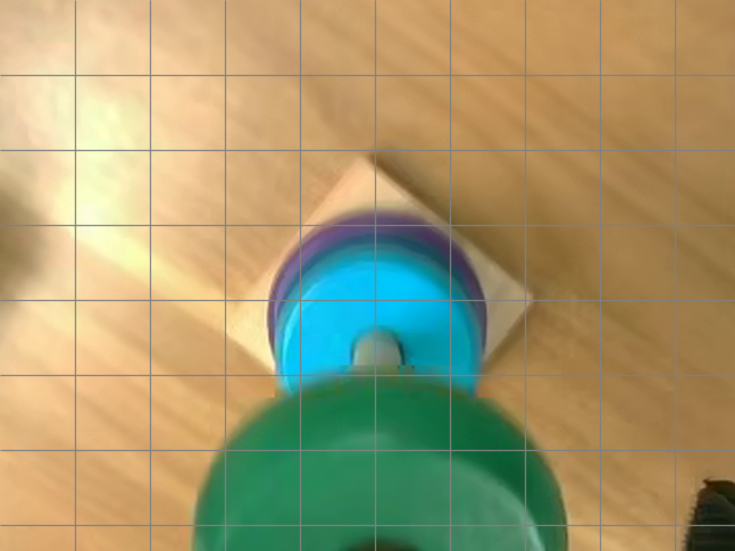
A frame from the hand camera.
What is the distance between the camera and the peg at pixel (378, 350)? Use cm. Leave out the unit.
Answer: 22.4
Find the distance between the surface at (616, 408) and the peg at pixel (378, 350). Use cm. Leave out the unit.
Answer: 13.8
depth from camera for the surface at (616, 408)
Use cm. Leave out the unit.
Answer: 31.8
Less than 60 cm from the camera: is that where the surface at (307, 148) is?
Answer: yes
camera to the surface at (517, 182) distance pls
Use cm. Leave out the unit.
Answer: 30.3
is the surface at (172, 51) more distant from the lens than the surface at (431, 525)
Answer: yes
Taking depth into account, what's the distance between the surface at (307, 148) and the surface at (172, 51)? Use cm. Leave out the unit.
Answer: 6.4
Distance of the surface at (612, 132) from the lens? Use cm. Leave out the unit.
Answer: 29.9
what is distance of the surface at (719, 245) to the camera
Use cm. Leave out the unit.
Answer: 30.6
